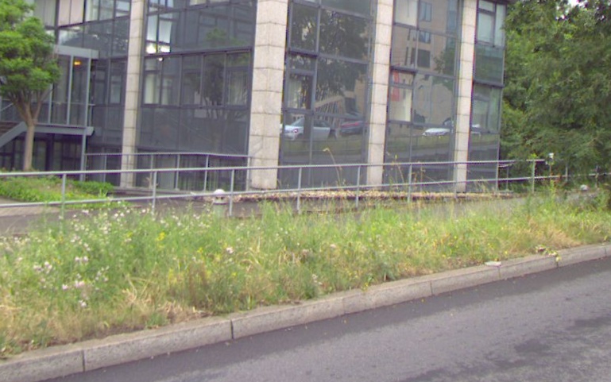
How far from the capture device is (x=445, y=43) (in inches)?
1178

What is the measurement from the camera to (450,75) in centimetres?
3019

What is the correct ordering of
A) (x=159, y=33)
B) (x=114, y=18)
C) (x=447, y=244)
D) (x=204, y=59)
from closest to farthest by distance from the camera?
(x=447, y=244), (x=204, y=59), (x=159, y=33), (x=114, y=18)

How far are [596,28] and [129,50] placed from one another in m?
19.0

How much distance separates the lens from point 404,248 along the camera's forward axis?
8.09 metres

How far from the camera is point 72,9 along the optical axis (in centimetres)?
3298

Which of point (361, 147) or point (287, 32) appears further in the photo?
point (361, 147)

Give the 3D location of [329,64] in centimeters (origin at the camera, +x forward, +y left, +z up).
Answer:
(2584, -75, 398)

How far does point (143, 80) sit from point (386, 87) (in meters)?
9.00

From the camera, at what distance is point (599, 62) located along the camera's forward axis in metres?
13.5

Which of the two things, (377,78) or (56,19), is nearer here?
(377,78)

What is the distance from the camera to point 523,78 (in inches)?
536

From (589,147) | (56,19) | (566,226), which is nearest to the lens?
(566,226)

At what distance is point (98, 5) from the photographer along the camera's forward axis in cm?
3151

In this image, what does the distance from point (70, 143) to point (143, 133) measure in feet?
25.7

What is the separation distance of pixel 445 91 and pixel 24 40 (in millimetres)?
15422

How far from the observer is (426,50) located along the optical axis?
29.1 m

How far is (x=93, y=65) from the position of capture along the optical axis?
31724mm

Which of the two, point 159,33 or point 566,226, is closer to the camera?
point 566,226

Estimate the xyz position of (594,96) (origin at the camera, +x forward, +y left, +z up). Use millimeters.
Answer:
(13615, -4747, 1532)

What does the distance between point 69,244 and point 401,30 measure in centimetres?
2291

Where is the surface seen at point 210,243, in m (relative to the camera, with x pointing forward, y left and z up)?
(7.53, 0.92, -0.48)

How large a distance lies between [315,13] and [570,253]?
17198mm
